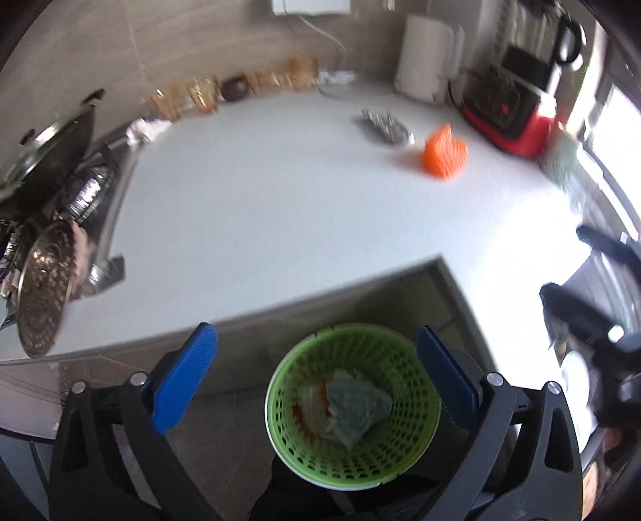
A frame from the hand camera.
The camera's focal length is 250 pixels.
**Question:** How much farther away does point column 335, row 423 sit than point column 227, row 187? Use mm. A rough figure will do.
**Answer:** 155 mm

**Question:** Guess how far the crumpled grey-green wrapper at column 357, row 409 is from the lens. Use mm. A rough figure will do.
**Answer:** 471 mm

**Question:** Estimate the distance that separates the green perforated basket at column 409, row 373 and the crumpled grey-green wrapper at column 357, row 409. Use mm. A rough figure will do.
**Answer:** 171 mm

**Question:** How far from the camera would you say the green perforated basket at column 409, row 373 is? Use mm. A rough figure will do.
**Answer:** 385 mm

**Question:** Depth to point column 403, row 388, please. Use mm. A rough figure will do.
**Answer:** 414 mm

